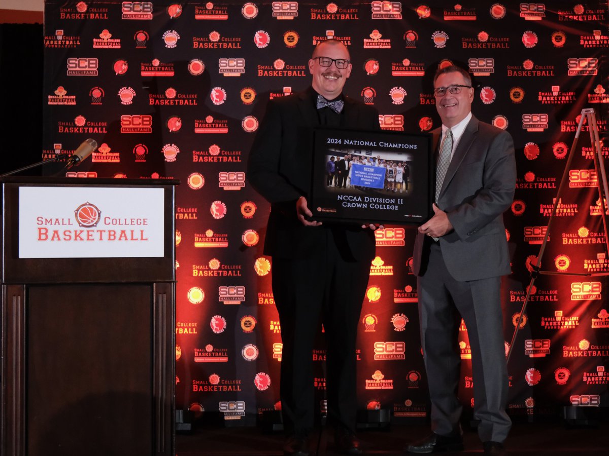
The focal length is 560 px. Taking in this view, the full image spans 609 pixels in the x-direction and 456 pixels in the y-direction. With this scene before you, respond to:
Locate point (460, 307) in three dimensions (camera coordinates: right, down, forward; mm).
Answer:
(811, 415, 2924)

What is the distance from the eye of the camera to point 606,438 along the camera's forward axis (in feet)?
10.7

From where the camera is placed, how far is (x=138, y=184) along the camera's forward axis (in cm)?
236

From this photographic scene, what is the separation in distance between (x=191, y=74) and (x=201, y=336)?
176 centimetres

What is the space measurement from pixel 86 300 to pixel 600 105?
11.4 ft

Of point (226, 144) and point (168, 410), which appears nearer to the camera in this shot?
point (168, 410)

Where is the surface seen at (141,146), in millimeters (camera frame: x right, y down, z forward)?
(-1090, -547, 3760)

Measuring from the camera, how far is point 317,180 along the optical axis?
2.65 m

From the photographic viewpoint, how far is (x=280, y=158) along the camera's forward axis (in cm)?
292

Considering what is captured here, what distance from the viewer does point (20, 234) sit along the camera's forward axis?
2.29 metres

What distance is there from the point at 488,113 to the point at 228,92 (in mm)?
1760

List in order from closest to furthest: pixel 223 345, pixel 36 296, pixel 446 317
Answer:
pixel 36 296
pixel 446 317
pixel 223 345

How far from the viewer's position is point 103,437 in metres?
2.32

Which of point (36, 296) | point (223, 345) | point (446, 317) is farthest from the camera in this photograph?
point (223, 345)

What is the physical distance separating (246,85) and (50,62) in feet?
4.30

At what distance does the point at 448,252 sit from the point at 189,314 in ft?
5.86

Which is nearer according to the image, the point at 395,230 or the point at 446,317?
the point at 446,317

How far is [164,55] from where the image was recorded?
3.78 metres

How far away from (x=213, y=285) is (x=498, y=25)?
2.62 meters

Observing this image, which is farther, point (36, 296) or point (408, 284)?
point (408, 284)

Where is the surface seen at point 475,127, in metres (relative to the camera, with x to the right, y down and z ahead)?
(0.90, -0.53, 2.97)

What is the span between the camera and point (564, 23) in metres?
3.86

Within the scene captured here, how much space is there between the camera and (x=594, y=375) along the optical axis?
376cm
